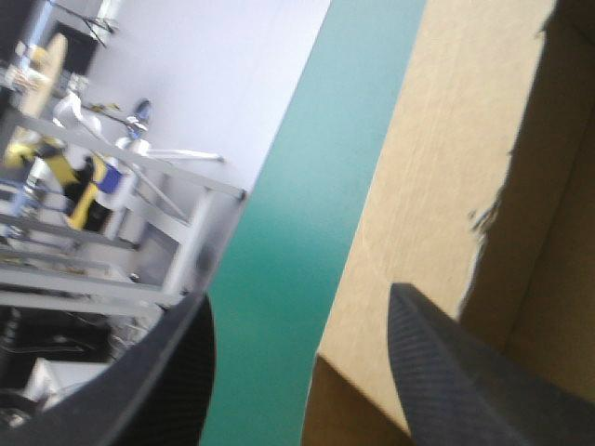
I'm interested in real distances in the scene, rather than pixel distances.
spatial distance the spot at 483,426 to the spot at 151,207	2502 millimeters
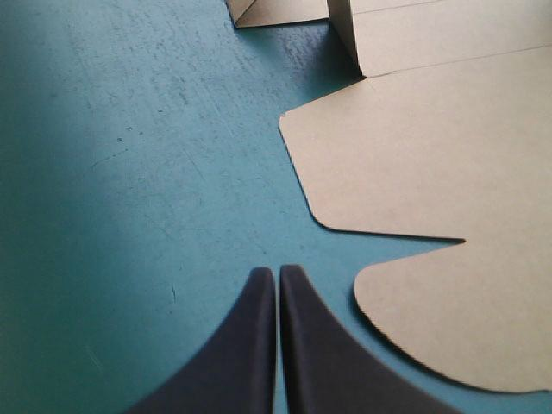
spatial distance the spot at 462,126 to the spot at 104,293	315 millimeters
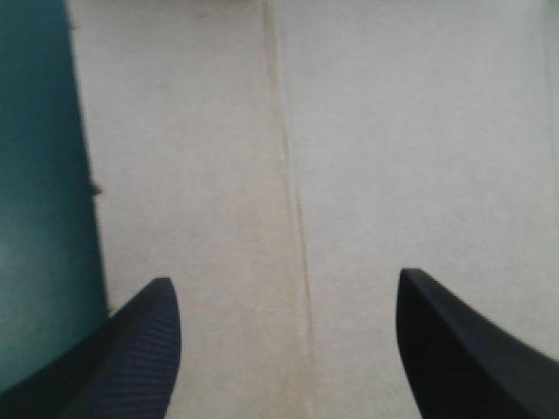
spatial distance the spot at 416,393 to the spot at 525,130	248 millimeters
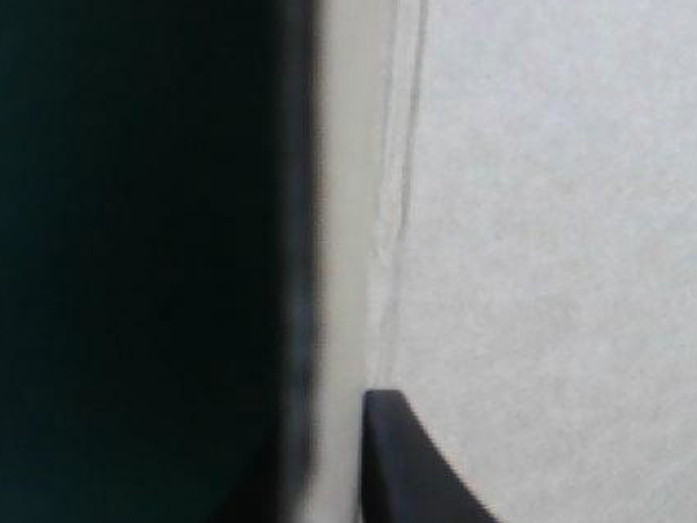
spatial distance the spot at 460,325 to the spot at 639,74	63 millimeters
